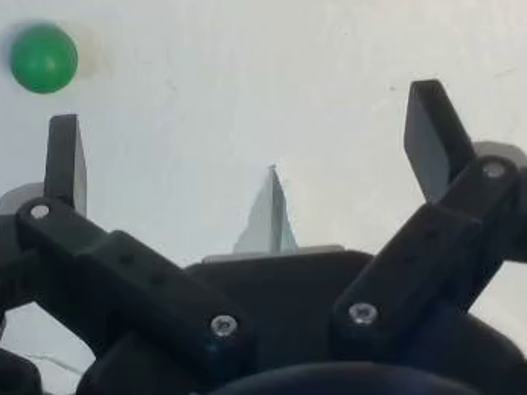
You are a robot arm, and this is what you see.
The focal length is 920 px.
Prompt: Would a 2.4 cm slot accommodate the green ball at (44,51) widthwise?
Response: no

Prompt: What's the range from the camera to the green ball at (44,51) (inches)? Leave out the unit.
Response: 22.8

